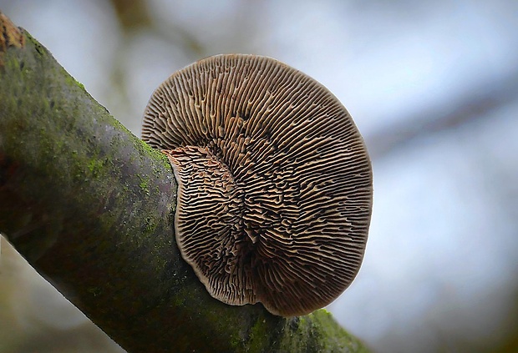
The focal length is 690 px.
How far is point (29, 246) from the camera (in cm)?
16.0
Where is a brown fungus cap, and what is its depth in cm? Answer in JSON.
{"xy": [262, 182], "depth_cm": 20.1}
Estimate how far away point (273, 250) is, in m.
0.204
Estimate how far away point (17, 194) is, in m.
0.151
